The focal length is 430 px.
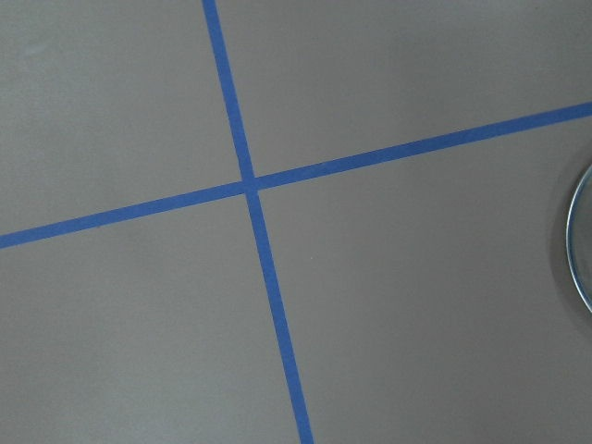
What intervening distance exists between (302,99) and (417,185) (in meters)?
0.11

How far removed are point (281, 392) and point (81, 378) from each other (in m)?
0.16

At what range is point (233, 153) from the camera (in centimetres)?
33.4

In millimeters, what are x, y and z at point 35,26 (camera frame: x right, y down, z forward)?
(-208, -158, 342)

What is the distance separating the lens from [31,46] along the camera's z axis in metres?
0.34

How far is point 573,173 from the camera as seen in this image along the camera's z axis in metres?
0.32

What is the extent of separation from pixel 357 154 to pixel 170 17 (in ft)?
0.59

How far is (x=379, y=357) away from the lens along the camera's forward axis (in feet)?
1.08

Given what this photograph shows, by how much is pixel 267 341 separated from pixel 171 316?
7.8 cm

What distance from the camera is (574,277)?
1.050 feet

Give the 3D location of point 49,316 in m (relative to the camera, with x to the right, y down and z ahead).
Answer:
(-0.197, 0.074, 0.343)

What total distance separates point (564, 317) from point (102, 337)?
358 mm

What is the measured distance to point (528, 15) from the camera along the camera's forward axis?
0.32 metres

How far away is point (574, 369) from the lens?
323 mm

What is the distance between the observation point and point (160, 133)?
1.104ft

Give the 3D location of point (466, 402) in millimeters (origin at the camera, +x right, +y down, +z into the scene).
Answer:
(130, 137, 328)

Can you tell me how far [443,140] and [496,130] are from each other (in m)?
0.04

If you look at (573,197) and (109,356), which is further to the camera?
(109,356)

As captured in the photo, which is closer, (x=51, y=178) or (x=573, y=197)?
(x=573, y=197)

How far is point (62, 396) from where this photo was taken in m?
0.34
